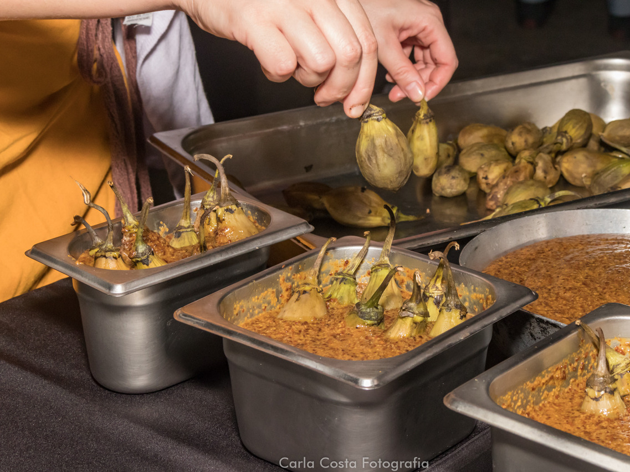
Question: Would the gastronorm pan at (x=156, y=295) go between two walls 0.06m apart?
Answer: nope

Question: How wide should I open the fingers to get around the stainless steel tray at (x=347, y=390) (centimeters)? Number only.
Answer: 15.9

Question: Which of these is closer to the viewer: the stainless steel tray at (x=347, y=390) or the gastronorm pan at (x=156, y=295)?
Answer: stainless steel tray

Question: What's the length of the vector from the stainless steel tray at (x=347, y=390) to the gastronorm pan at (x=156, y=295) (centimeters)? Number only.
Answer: 18.1

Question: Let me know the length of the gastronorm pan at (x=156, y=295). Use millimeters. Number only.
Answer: 179

